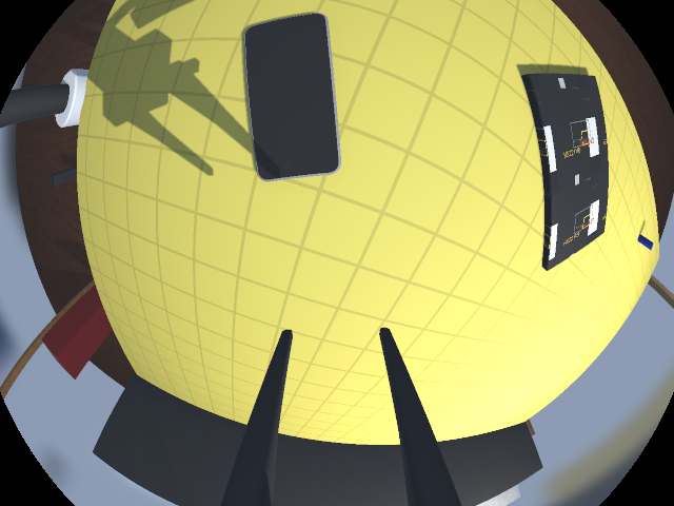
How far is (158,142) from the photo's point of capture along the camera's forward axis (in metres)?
0.16

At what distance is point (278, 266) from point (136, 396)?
2.092 feet

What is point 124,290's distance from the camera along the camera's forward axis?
252mm

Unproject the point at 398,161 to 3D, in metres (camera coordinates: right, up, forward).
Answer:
(0.051, 0.075, 0.173)

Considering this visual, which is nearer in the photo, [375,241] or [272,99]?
[272,99]

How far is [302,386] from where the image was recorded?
0.33 m

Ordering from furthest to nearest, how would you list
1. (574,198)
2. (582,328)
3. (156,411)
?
(156,411), (582,328), (574,198)

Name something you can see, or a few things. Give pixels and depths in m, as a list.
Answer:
- phone (292, 98): 0.143 m
- book (563, 163): 0.144 m

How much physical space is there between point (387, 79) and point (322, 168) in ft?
0.30

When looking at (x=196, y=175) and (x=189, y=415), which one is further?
(x=189, y=415)

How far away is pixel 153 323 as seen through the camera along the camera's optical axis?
280 millimetres

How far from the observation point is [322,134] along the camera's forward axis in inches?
6.18

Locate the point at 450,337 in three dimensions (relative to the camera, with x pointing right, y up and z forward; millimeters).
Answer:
(155, -116, 269)

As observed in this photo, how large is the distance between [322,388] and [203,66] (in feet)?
1.47

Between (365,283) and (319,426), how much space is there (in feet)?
1.40

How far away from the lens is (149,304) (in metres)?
0.26

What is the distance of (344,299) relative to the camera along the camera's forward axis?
23.8 centimetres

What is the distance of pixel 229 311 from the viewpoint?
25.3 centimetres
